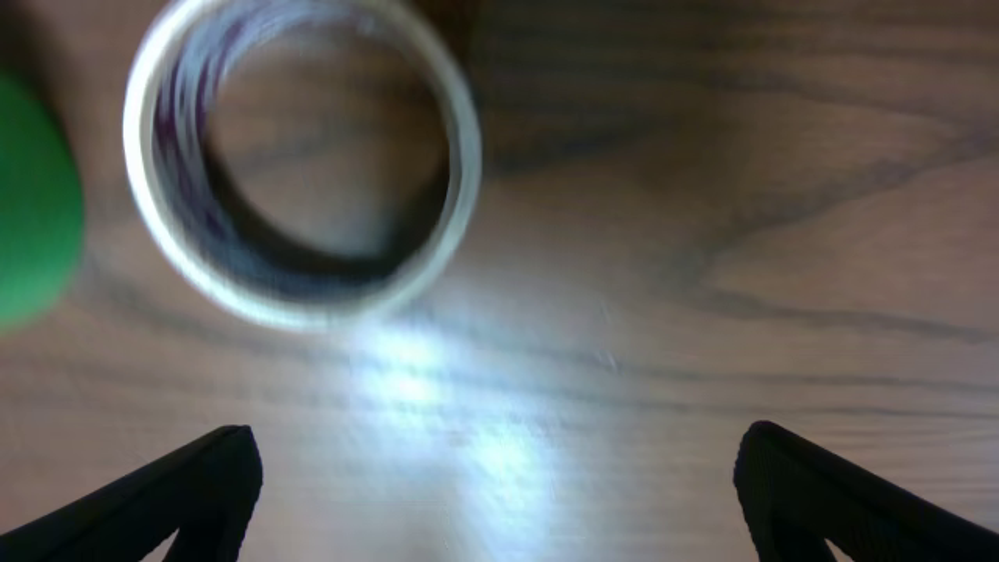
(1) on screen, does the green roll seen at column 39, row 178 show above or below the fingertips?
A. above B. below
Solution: A.
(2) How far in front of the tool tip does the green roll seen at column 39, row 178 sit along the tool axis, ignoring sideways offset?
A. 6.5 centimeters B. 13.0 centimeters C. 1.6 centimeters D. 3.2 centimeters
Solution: A.
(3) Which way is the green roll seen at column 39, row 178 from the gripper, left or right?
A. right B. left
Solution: B.
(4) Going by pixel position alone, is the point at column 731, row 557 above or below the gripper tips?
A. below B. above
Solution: A.
